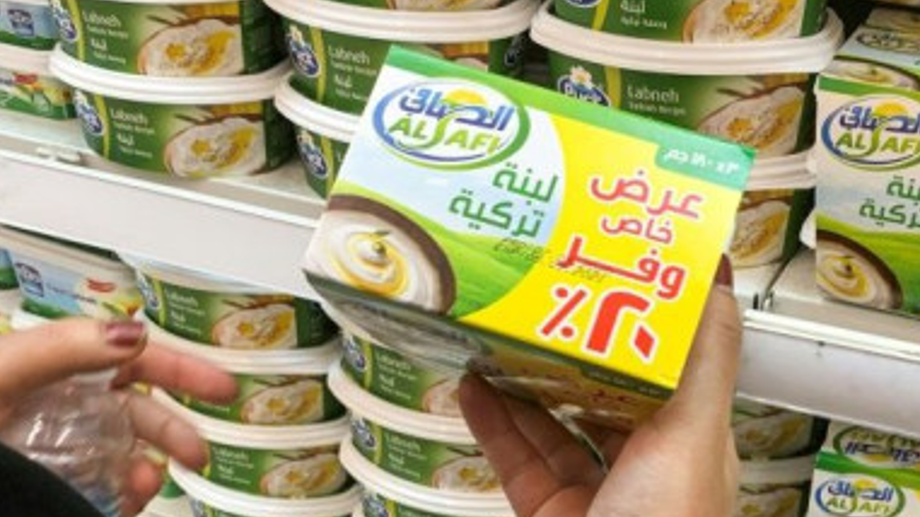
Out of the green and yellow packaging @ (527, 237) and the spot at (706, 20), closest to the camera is the green and yellow packaging @ (527, 237).
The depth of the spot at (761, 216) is 78 cm.
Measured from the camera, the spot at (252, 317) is 91 cm away.
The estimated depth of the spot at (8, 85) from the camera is 94 cm.
